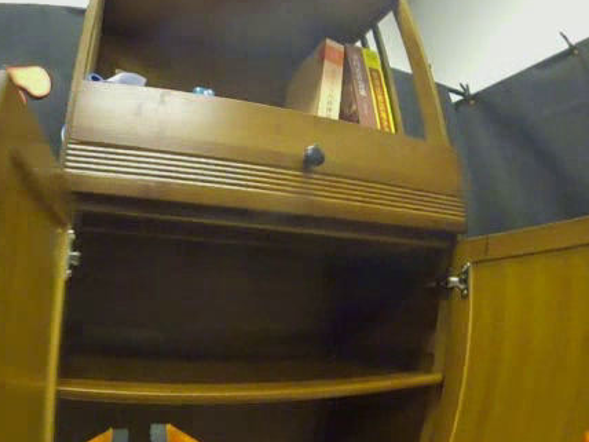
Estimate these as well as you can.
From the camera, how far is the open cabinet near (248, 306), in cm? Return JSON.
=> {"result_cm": 86.3}
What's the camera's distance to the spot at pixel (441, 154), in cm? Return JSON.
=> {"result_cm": 68.3}
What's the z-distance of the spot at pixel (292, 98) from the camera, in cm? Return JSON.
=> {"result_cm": 94.9}
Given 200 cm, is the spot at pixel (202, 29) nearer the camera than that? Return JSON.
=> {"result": true}
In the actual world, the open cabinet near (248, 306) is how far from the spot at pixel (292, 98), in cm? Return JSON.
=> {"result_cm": 51.2}
